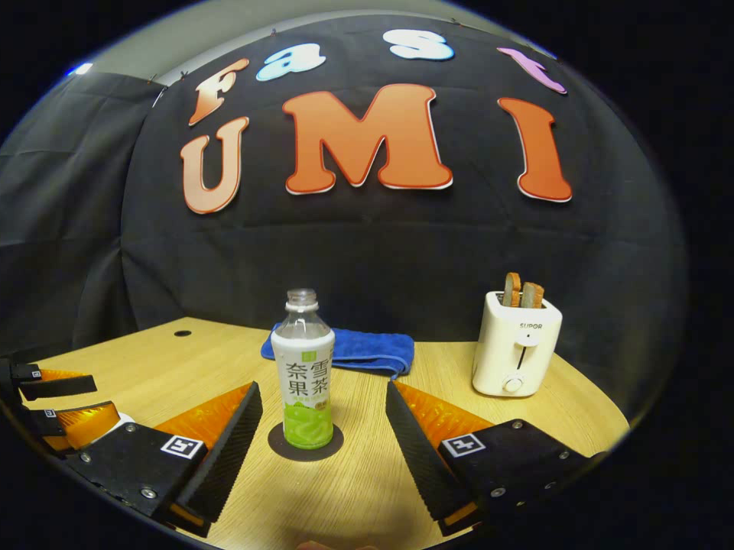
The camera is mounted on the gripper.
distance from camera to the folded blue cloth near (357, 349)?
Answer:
Around 17.5 in
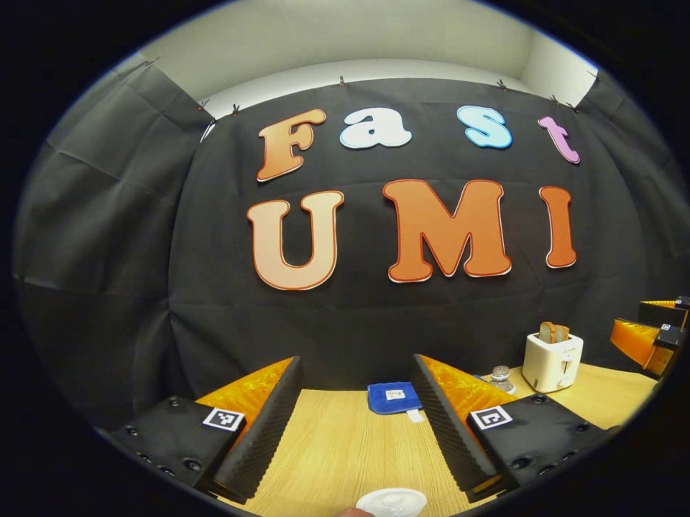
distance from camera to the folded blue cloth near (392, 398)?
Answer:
Around 20.2 in
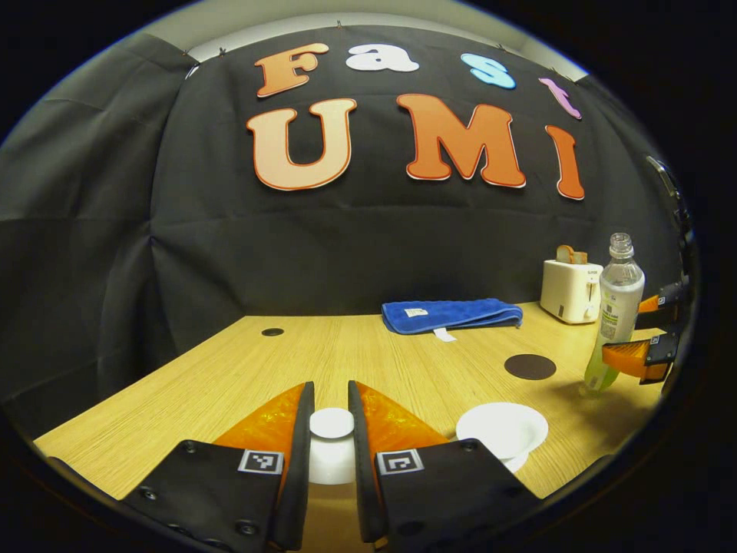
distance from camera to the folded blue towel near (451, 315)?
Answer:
Around 22.5 in
